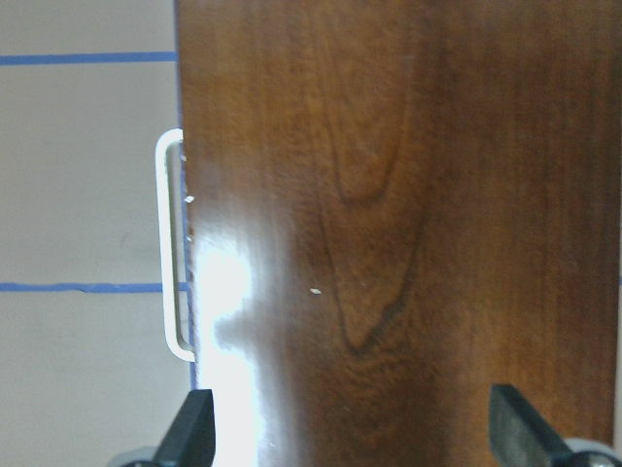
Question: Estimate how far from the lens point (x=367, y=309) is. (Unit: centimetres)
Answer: 27.1cm.

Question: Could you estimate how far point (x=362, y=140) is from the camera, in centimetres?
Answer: 26.3cm.

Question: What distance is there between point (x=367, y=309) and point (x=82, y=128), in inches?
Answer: 14.9in.

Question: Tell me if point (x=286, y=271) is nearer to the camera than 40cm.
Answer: Yes.

